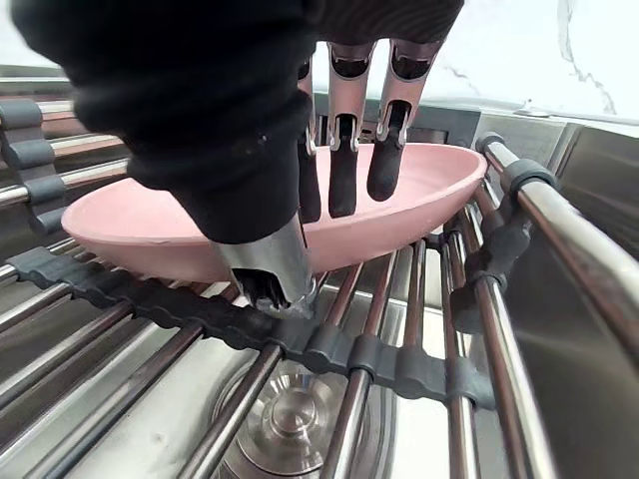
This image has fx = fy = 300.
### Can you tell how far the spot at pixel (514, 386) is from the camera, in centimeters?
Approximately 6.2 centimeters.

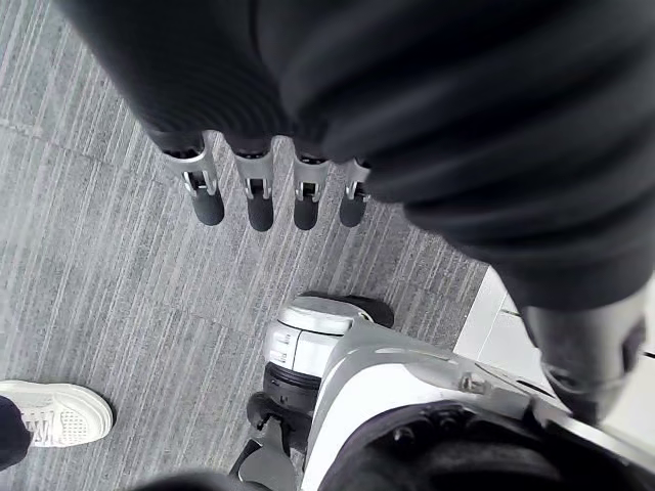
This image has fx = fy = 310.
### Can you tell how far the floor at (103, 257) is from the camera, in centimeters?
Approximately 60.4 centimeters.

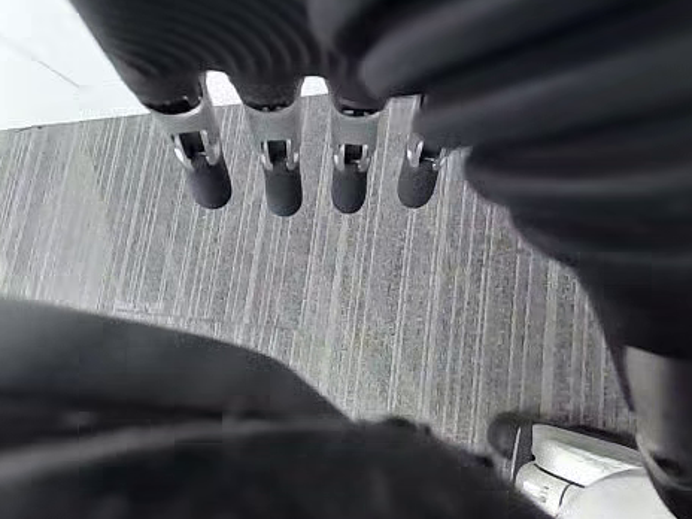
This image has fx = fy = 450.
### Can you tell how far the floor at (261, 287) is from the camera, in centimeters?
Approximately 75.3 centimeters.

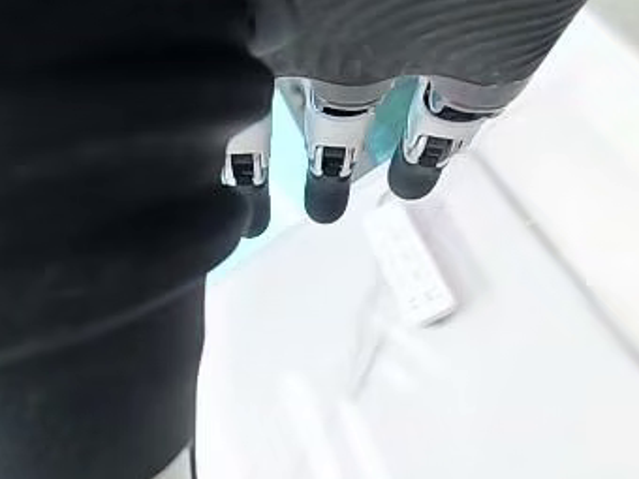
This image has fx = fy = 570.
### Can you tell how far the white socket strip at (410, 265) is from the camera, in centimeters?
Approximately 74.3 centimeters.

